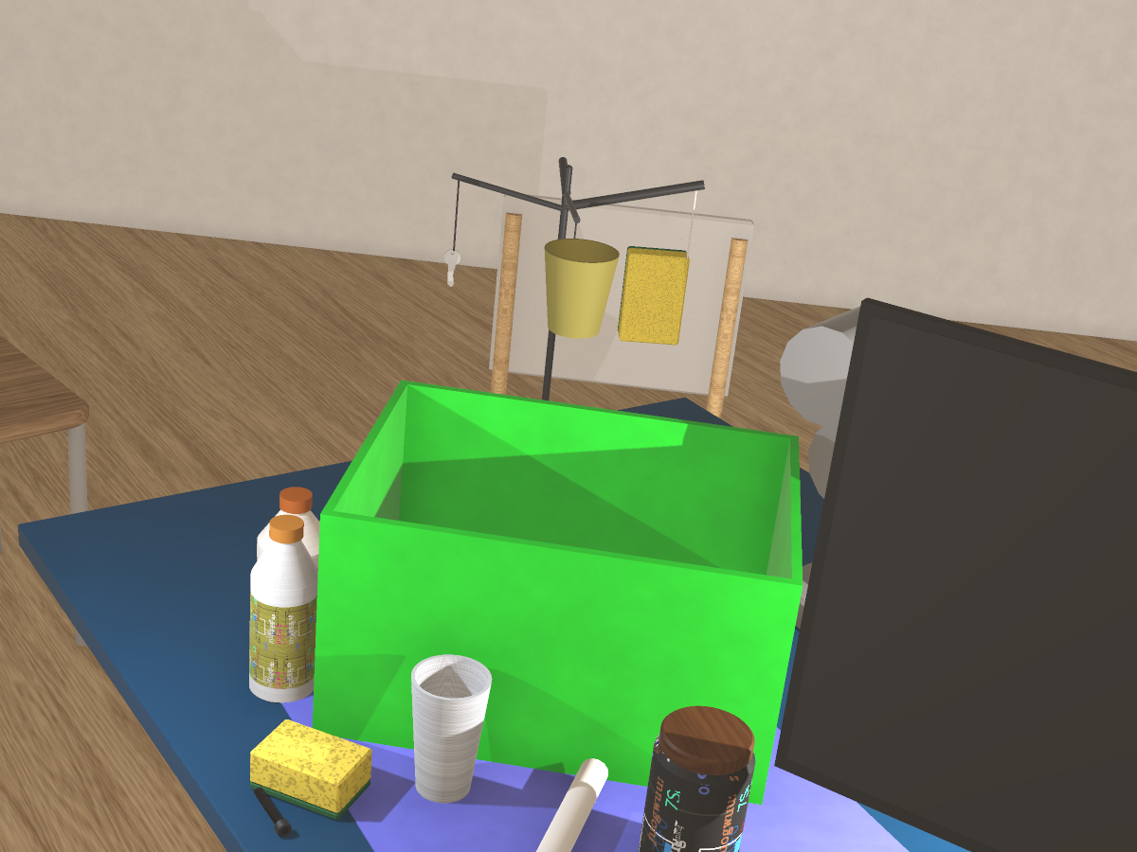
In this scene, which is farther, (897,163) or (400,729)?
(897,163)

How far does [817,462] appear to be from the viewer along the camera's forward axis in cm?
155.3

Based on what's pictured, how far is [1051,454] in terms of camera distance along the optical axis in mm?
984

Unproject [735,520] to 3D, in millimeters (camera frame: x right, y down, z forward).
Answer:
(169, 95, 1558)

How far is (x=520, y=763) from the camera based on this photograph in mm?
1354

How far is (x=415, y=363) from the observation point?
408.6 cm

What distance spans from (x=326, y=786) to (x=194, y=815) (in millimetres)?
1208

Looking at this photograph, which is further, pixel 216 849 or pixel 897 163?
pixel 897 163

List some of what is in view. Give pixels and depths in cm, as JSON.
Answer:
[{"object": "cup", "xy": [447, 723], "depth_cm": 125.6}, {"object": "bolt", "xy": [273, 813], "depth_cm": 125.3}]

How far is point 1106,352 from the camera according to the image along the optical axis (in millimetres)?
4709

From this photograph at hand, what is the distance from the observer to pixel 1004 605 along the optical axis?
1033 mm

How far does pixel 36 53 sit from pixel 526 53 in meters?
1.483

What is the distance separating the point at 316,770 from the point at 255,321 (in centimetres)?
311.1

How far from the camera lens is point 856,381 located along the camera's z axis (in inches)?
41.03

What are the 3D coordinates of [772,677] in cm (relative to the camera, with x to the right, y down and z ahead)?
(17.0, 21.0, 128.7)

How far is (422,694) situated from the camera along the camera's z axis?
1253mm

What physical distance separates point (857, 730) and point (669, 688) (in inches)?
8.56
